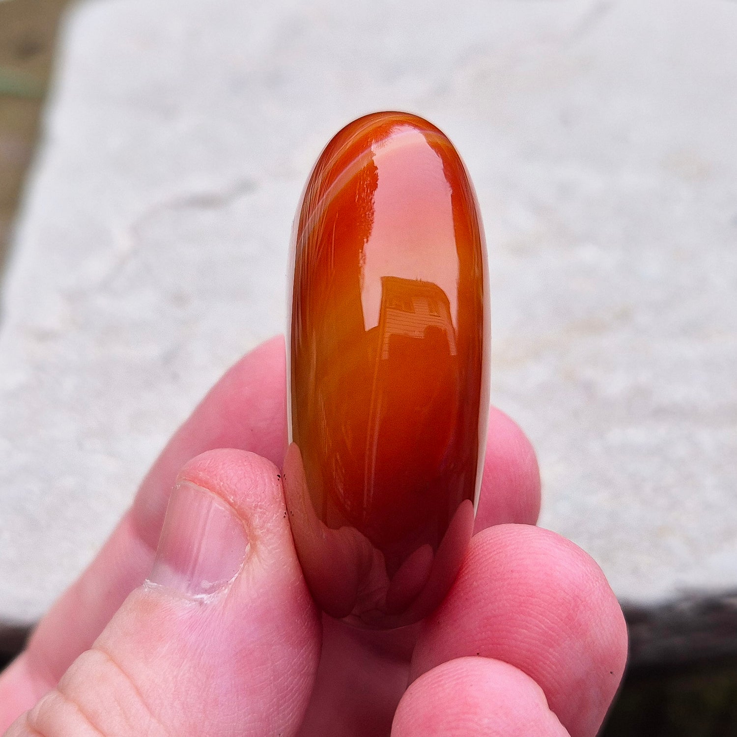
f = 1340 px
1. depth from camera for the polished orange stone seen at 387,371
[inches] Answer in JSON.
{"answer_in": 6.1}
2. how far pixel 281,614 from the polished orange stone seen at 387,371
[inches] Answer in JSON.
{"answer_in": 1.4}
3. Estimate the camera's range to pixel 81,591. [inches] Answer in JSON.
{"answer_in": 8.5}
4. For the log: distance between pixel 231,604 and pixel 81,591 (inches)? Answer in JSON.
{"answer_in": 2.3}
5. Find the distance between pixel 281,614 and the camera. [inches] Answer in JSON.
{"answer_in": 6.6}
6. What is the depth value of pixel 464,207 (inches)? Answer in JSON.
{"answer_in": 6.4}
